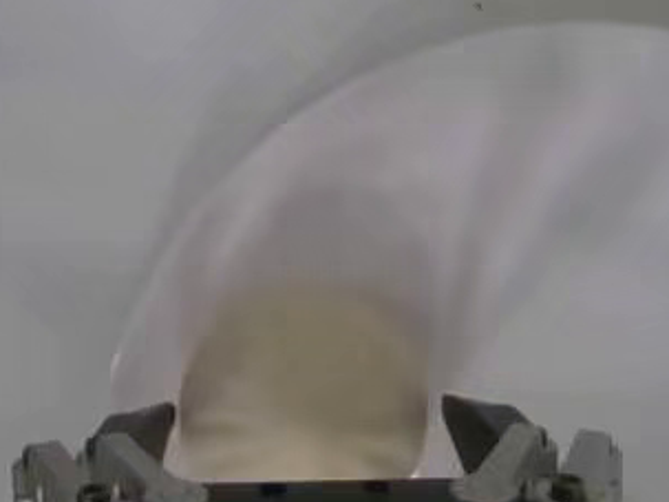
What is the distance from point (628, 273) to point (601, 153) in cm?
4.1

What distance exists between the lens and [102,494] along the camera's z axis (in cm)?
14.6

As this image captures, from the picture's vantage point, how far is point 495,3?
0.882 feet

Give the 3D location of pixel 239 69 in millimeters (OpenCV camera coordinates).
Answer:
(-36, -67, 270)

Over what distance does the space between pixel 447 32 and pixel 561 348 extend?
120mm

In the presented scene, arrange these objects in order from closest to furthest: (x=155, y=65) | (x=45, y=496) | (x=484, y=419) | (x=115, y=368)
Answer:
(x=45, y=496) < (x=484, y=419) < (x=115, y=368) < (x=155, y=65)

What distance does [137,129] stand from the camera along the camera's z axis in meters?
0.270

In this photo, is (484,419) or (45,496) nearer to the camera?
(45,496)

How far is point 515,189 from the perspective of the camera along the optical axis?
251mm

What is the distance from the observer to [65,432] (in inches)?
10.31

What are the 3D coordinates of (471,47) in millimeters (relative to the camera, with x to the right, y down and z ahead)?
(44, -66, 239)

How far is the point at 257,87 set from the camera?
26.9 cm

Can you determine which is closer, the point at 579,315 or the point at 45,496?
the point at 45,496

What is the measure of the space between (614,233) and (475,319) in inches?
2.16

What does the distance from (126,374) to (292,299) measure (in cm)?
6.0

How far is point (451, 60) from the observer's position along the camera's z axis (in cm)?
24.1

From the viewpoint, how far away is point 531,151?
0.814 ft

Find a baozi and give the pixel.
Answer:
(299, 374)
